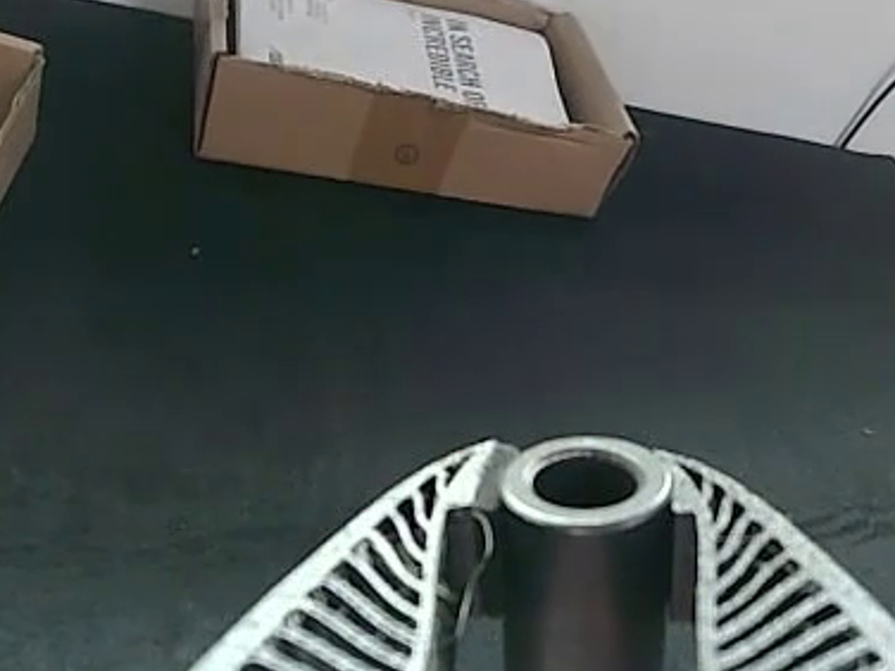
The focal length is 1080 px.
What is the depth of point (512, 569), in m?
0.123
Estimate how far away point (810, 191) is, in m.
0.669
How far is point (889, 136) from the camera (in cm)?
71.3
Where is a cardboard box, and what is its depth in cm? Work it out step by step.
Pixel: (270, 115)
Endpoints: (198, 40), (621, 107)
Apparent span = √((621 − 198)² + (107 − 40)²) = 428 px
Actual span ≈ 18.9 cm
Depth = focal length × actual span ÷ apparent span = 1080 × 18.9 ÷ 428 = 47.7 cm
